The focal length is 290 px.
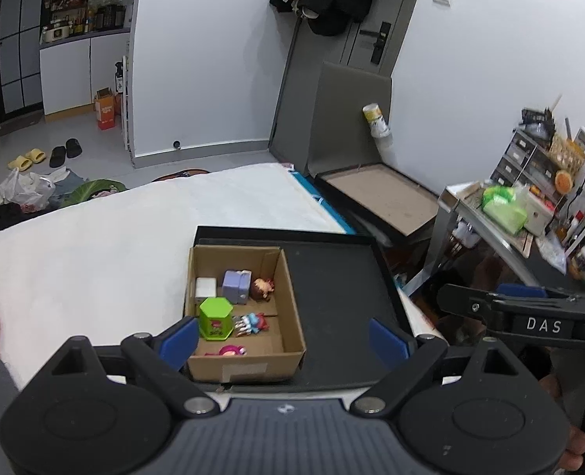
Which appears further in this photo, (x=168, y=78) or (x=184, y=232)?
(x=168, y=78)

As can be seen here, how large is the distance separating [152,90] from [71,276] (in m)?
1.234

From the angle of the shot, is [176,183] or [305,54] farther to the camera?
[305,54]

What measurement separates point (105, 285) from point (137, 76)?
4.105 feet

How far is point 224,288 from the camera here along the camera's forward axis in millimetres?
472

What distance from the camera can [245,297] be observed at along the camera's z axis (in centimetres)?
48.3

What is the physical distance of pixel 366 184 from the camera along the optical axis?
3.261 feet

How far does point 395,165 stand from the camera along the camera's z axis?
3.768 feet

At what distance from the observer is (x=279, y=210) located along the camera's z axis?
2.389 feet

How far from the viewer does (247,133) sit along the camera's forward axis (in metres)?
1.816

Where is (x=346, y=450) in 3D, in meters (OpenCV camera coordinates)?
(0.011, 0.040, 0.044)

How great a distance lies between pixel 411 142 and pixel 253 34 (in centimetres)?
106.3

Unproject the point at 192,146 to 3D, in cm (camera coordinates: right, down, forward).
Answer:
(-61.0, -56.8, 166.5)

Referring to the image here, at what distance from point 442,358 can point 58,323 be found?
56.8cm

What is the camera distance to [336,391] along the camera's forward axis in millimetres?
418

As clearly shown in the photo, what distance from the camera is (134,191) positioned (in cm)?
67.1

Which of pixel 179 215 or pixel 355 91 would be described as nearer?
pixel 179 215

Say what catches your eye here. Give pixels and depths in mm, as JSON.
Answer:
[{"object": "lilac block", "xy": [236, 286], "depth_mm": 473}, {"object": "green hexagonal container", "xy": [216, 317], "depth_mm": 407}, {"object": "cardboard box", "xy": [245, 310], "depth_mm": 485}, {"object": "small white cube", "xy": [206, 289], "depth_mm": 481}, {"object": "black tray", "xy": [339, 299], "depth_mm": 565}, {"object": "white bed", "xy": [92, 256], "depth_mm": 505}]
